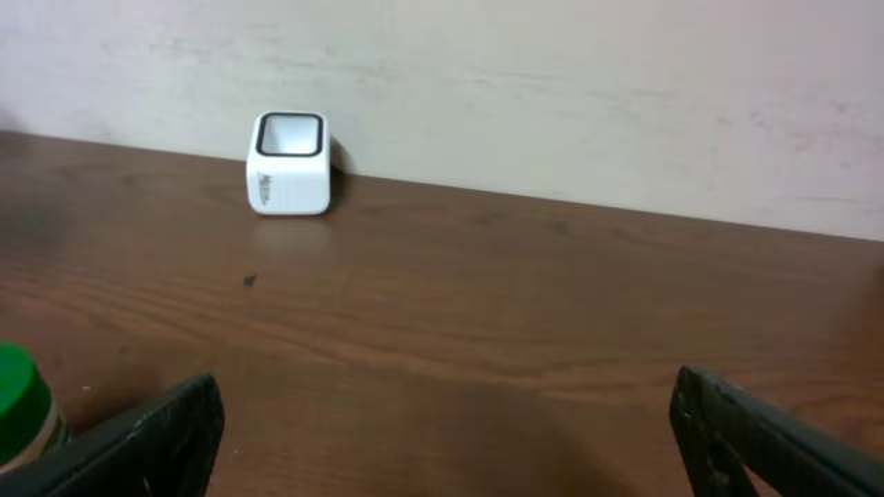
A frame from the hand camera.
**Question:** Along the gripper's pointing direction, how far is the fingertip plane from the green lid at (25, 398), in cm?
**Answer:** Around 7.1 centimetres

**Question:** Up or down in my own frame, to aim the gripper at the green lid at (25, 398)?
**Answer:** Down

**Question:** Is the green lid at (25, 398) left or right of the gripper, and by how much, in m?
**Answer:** Left by 0.175 metres

